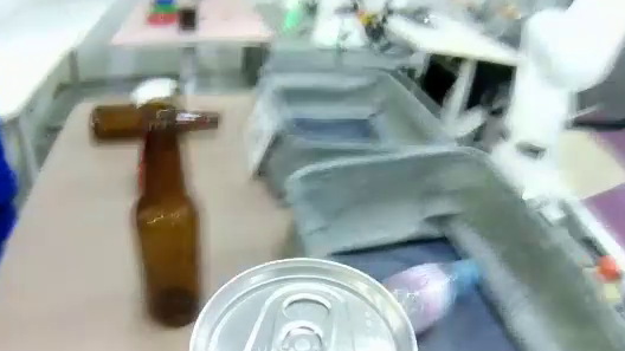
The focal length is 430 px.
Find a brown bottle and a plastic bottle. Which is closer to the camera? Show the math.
Brown bottle: pixel (165, 209), depth ≈ 29.0 cm
Plastic bottle: pixel (429, 288), depth ≈ 34.1 cm
Depths: 29.0 < 34.1
Closer to the camera: brown bottle
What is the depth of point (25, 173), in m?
1.08
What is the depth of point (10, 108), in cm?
71.2
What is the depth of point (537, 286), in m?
0.35
